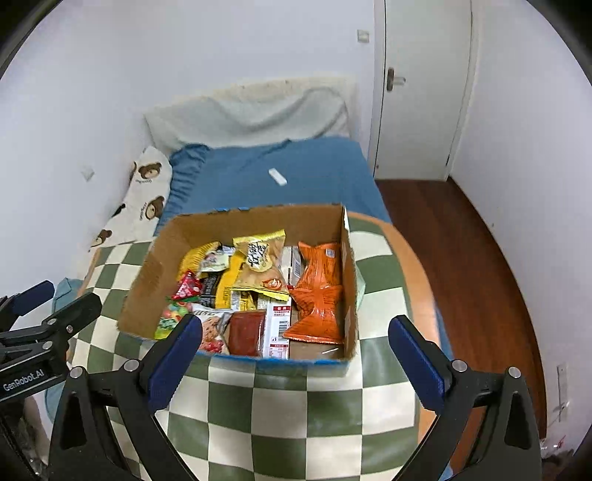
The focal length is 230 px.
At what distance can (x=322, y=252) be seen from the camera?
0.372m

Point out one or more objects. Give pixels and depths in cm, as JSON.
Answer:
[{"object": "checked table", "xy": [281, 414], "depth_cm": 24.7}, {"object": "yellow egg-biscuit bag", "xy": [261, 259], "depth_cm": 31.6}, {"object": "white door", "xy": [418, 89], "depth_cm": 111.2}]

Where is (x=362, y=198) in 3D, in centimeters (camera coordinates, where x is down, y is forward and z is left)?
(-22.8, 98.4, -31.6)

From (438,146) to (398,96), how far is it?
59.9 centimetres

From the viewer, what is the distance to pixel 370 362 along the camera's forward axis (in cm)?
26.7

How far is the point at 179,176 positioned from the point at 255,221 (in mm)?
1111

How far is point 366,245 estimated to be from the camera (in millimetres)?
400

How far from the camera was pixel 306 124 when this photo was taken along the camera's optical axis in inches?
51.56

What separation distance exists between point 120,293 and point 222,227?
0.280m

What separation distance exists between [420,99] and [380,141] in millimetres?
487

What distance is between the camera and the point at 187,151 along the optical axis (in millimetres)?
1335

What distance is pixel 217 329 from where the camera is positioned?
0.969 feet

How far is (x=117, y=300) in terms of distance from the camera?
1.230 ft

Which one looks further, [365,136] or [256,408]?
[365,136]

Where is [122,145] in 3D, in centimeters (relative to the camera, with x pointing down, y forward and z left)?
(-62.8, 99.9, 102.5)

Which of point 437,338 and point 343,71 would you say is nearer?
point 437,338

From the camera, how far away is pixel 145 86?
989mm

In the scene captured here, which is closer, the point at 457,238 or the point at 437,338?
the point at 437,338
